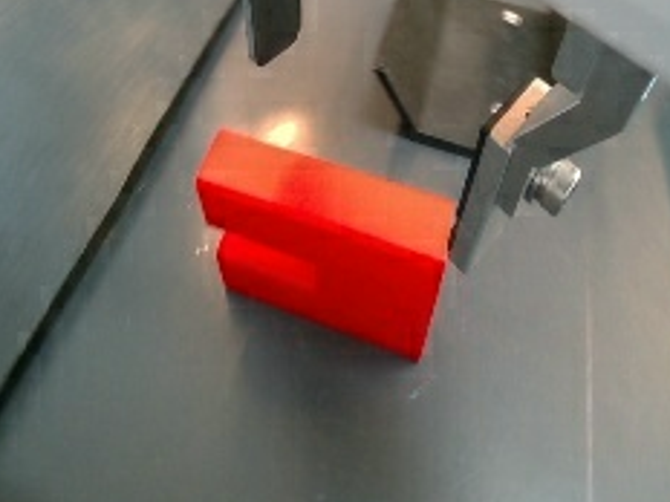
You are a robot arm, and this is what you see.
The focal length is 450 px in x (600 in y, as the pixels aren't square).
Length of the red block at x=362, y=255 (longest side) (centimetres)? Format: JSON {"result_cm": 9.9}
Does a 10 cm opening suffice to grasp the red block at x=362, y=255 across its width? Format: JSON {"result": true}
Tell me how far into the scene the red block at x=362, y=255 sits, measured from the camera. [centimetres] Format: JSON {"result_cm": 17.3}
